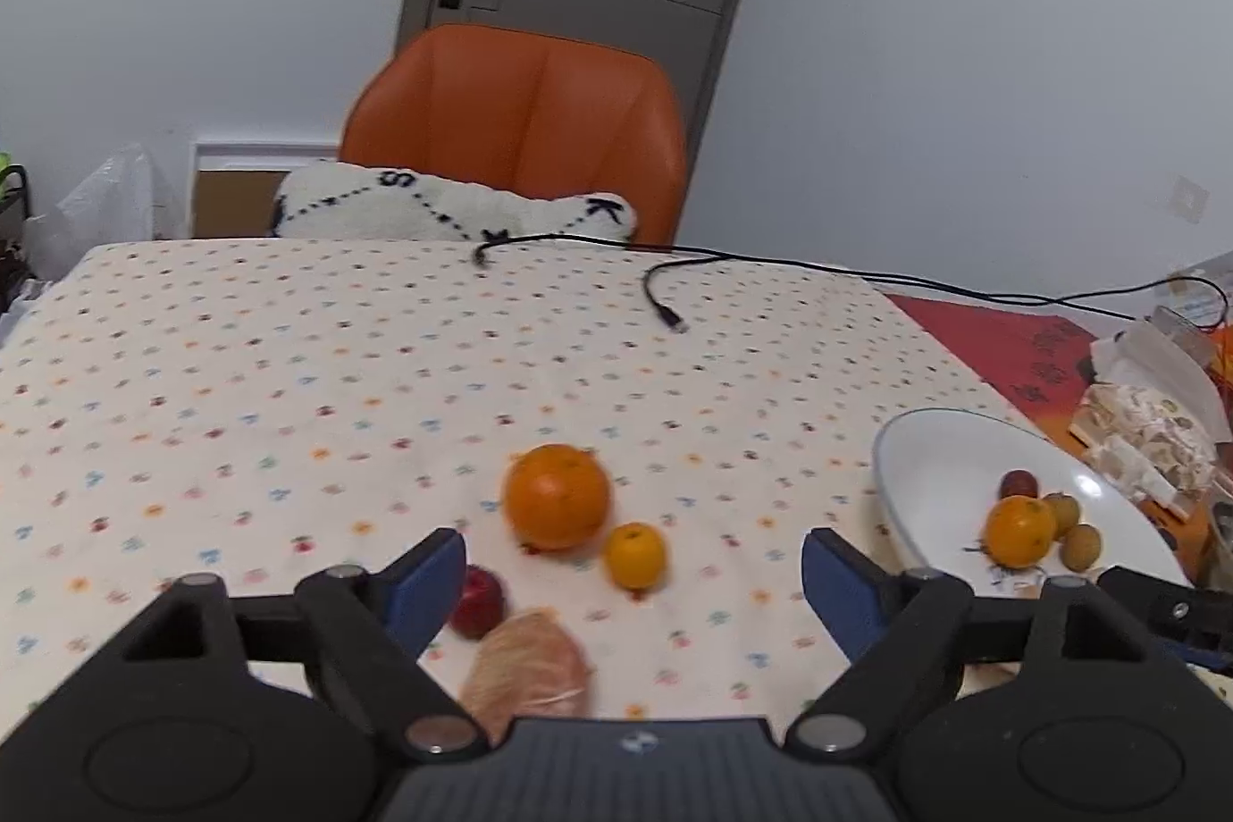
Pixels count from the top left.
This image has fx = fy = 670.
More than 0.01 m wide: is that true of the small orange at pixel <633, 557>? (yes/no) Yes
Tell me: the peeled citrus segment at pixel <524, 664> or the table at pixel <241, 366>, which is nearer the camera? The peeled citrus segment
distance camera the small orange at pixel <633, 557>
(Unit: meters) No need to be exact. Roughly 0.24 m
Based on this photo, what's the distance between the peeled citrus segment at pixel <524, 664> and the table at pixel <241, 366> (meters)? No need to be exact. Roughly 0.23 m
